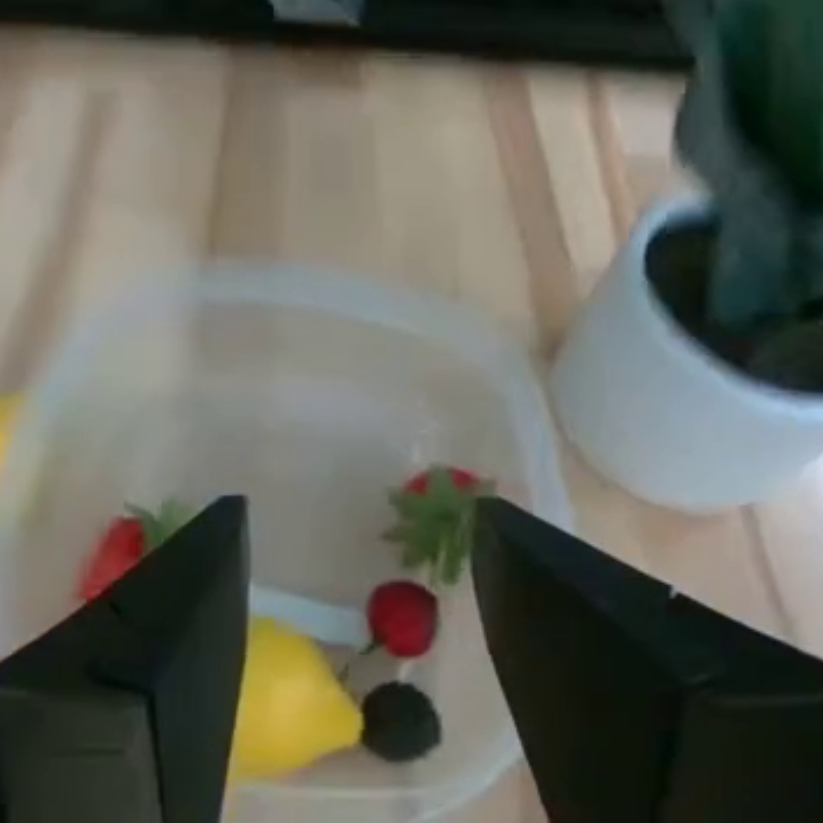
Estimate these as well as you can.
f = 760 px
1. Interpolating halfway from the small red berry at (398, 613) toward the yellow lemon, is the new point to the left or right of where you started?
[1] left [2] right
1
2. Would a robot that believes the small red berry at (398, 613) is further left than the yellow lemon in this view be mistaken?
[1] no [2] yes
2
